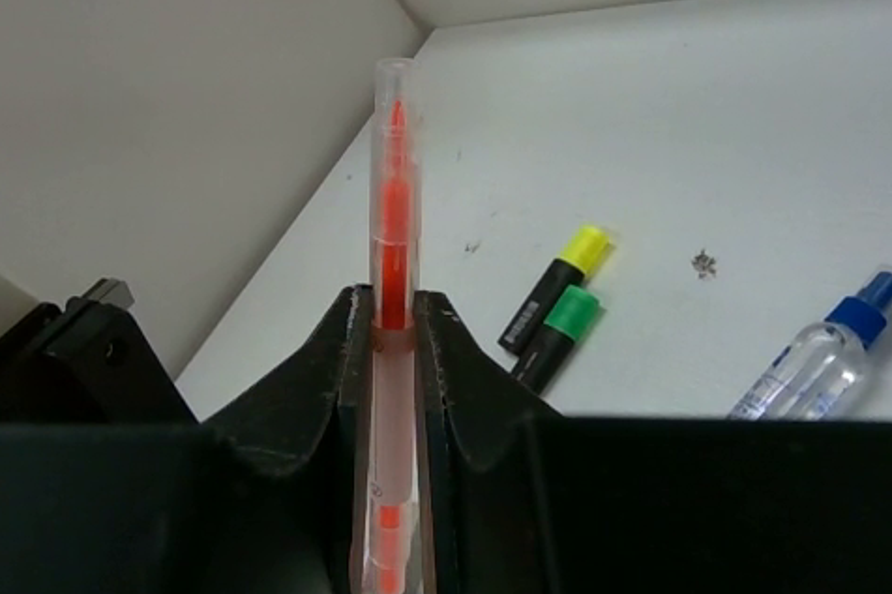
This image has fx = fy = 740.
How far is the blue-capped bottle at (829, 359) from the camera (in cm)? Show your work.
Real size: about 4.1 cm
Edges: (800, 332), (862, 389)
Apparent size = sqrt((862 - 800)^2 + (389 - 332)^2) = 84 px
Depth = focal length * real size / apparent size = 740 * 4.1 / 84 = 36.1 cm
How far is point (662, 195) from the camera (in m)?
0.517
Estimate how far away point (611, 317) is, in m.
0.477
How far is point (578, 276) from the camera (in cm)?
50.6
